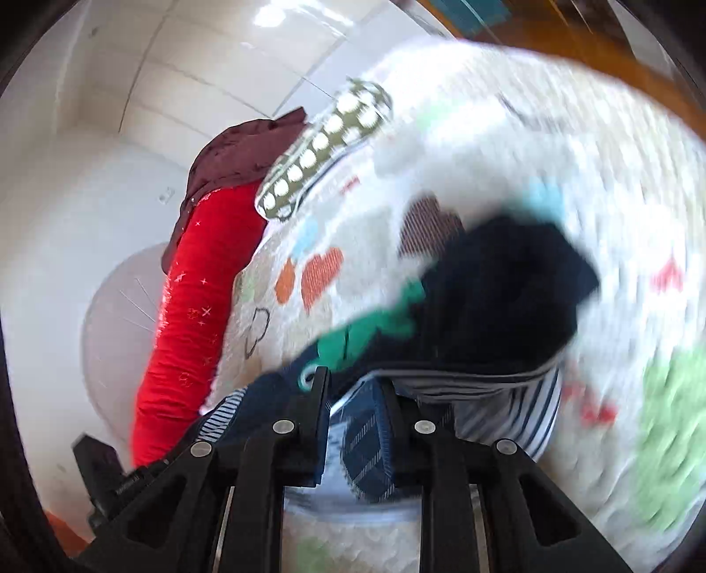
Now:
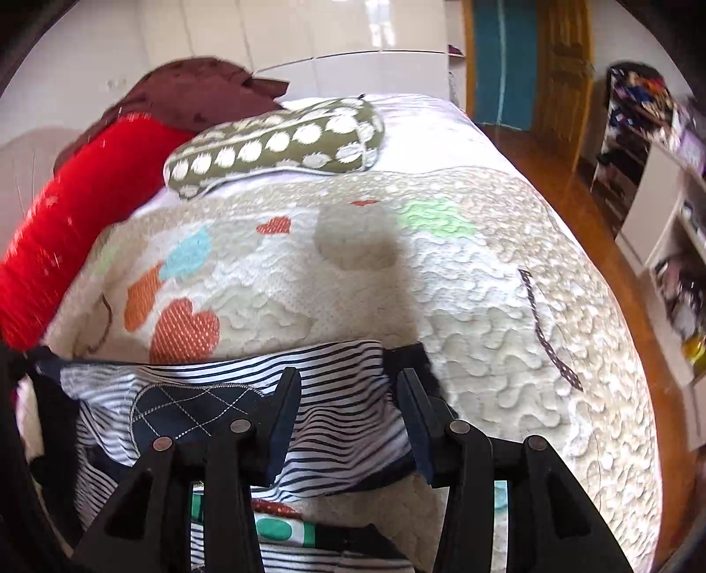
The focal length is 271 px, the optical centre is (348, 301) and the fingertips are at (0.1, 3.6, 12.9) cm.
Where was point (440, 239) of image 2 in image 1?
[446, 119]
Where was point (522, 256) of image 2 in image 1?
[498, 91]
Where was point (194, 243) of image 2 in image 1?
[305, 230]
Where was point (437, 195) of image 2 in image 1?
[434, 100]
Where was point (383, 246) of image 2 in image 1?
[416, 148]
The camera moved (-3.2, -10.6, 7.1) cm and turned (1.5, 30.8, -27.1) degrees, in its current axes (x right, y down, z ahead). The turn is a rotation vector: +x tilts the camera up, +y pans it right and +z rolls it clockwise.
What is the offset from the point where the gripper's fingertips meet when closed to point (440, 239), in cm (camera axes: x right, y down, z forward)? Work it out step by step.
In image 1: (446, 119)
Lens distortion: too large to triangulate
Depth by eye: about 22.9 cm
Right of the camera: about 8.2 cm
Down from the camera: about -5.5 cm
From the fingertips = (right, down, depth) - fingertips = (8.2, -5.5, 22.9) - (0.1, 3.6, 12.9) = (8.1, -9.1, 10.0) cm
Between the fingers? no
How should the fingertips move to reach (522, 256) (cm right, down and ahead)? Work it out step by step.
In image 1: (498, 91)
Lens distortion: too large to triangulate
Depth by eye: about 20.0 cm
Right of the camera: about 15.3 cm
Down from the camera: about -3.9 cm
From the fingertips = (right, down, depth) - fingertips = (15.3, -3.9, 20.0) - (0.1, 3.6, 12.9) = (15.2, -7.5, 7.1) cm
Between the fingers? no
